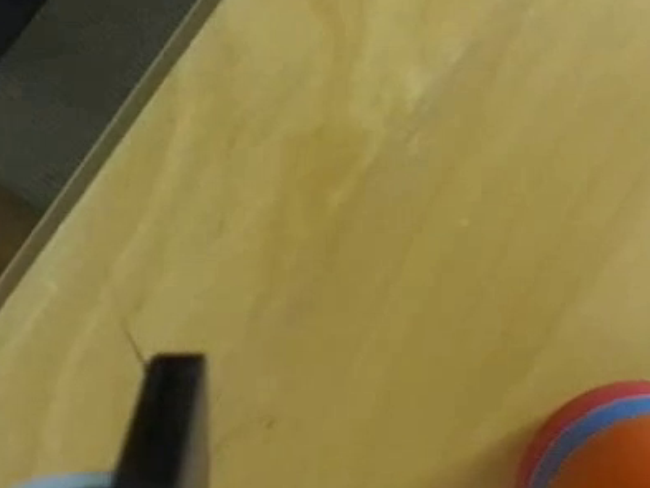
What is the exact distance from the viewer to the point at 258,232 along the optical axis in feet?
1.23

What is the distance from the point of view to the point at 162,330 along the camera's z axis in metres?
0.38

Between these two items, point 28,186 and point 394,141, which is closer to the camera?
point 394,141

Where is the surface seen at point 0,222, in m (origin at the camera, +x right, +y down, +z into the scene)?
(-0.307, -0.020, 1.146)

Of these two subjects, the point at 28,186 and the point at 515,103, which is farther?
the point at 28,186

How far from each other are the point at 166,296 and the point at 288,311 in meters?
0.04

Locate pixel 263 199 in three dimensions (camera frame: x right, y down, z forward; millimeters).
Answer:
(-19, -14, 375)

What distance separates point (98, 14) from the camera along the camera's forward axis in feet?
3.61

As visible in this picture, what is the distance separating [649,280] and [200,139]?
0.476 ft

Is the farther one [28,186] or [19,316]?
[28,186]

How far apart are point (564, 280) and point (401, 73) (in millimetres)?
82

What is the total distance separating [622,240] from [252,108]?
12.1cm

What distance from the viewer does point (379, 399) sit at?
0.38 metres

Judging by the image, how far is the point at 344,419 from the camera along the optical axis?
383 millimetres

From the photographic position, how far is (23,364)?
38.1cm

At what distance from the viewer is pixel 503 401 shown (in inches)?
15.04

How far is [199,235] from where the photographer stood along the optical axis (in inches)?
14.80

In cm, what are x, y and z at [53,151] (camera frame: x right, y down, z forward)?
(-25.3, -8.6, 112.7)

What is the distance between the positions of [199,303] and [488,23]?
0.12m

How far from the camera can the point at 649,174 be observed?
37.3 cm

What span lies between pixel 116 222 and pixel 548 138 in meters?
0.14
